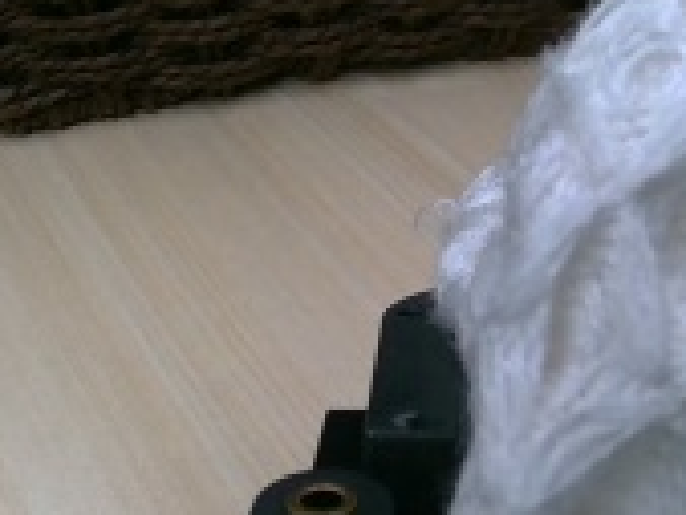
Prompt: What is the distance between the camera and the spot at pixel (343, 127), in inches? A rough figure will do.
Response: Around 9 in.

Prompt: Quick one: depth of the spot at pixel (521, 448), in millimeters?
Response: Estimated at 60 mm.

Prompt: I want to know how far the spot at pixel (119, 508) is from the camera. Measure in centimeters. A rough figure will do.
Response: The depth is 17 cm.

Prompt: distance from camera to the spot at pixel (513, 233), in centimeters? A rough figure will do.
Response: Estimated at 7 cm.

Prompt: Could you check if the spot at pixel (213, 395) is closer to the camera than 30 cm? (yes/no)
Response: yes

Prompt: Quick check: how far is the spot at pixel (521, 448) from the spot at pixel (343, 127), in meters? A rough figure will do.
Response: Close to 0.18 m.

